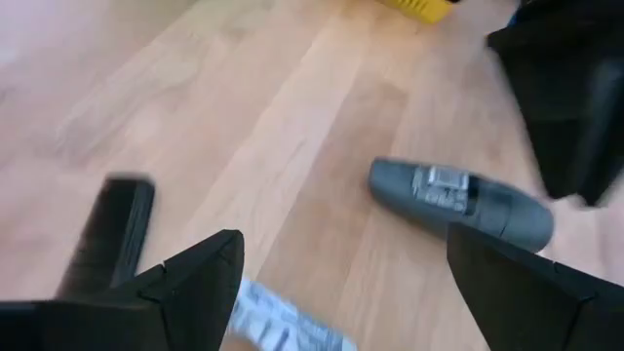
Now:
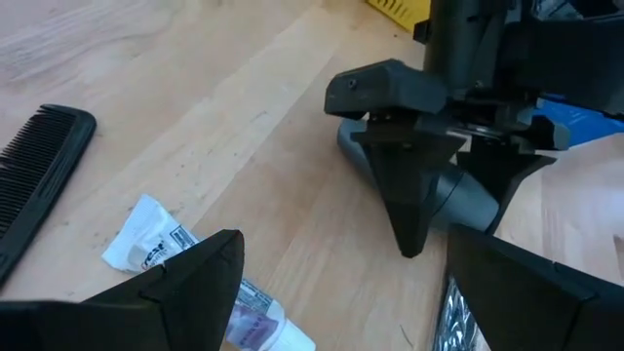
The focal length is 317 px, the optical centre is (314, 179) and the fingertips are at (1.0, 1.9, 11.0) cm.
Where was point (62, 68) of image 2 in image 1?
[115, 137]
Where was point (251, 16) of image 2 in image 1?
[271, 44]
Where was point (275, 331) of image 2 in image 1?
out of view
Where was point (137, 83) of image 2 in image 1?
[182, 136]
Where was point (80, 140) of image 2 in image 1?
[144, 206]
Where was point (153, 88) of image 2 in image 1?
[197, 139]
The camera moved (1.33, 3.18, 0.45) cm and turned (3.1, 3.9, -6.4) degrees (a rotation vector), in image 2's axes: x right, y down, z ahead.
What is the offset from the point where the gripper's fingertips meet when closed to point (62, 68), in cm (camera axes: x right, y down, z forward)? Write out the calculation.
Match in image 1: (115, 137)
Lens distortion: small
Without the rotation = (115, 137) rotated by (-3.1, -3.9, 6.4) degrees = (91, 129)
Shift in y = 129 - 68 = 61 px
Pixels from centre = 129 - 179 = -50 px
Depth = (focal length × move down - pixels from centre × move ahead) / shift = (317 × 3.18 - (-50) × 0.45) / 61 = (1008.06 - (-22.5)) / 61 = 1030.56 / 61 = 16.9 cm
Right of the camera ≈ -13.6 cm
Down from the camera ≈ -6.0 cm
From the fingertips = (right, down, depth) - fingertips = (-13.6, -6.0, 16.9) - (1.0, 1.9, 11.0) = (-14.6, -7.9, 5.9) cm
Would closing now pinch that exact spot? no
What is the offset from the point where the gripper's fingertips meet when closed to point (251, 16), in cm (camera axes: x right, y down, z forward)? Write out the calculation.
Match in image 1: (271, 44)
Lens distortion: small
Without the rotation = (271, 44) rotated by (-3.1, -3.9, 6.4) degrees = (264, 58)
Shift in y = 58 - 16 = 42 px
Pixels from centre = 58 - 179 = -121 px
Depth = (focal length × move down - pixels from centre × move ahead) / shift = (317 × 3.18 - (-121) × 0.45) / 42 = (1008.06 - (-54.45)) / 42 = 1062.51 / 42 = 25.3 cm
Right of the camera ≈ -5.1 cm
Down from the camera ≈ -13.2 cm
From the fingertips = (right, down, depth) - fingertips = (-5.1, -13.2, 25.3) - (1.0, 1.9, 11.0) = (-6.1, -15.1, 14.3) cm
Would closing now pinch that exact spot? no
